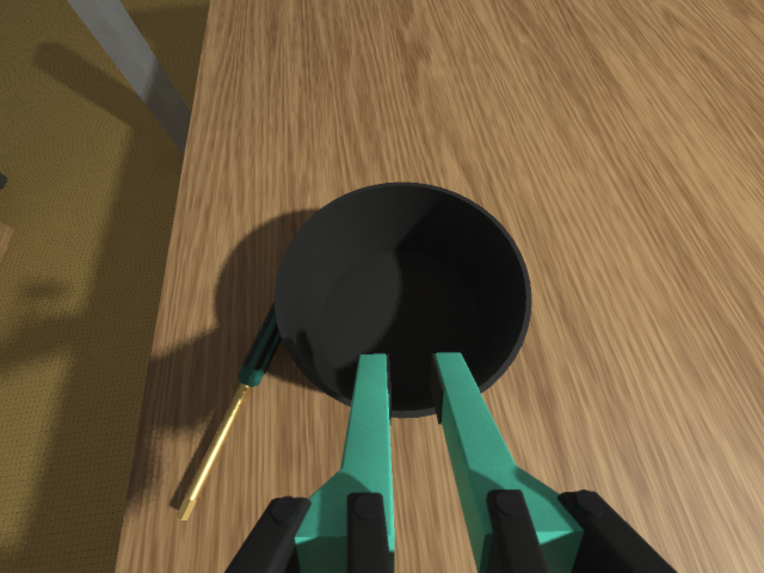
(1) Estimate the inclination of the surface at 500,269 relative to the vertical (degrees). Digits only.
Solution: 5
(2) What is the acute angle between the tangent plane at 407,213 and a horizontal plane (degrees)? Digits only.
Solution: 84
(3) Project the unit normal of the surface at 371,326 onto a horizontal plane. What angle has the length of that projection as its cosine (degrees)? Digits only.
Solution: 90
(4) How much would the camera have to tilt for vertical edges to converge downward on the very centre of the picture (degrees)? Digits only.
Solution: 24
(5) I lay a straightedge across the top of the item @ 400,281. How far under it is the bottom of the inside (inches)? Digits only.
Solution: 2.3
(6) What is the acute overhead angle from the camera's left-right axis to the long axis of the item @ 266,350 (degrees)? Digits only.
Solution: 71
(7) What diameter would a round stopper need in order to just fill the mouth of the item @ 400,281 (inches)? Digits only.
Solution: 4.8
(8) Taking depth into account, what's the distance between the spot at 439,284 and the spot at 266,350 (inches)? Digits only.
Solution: 4.7
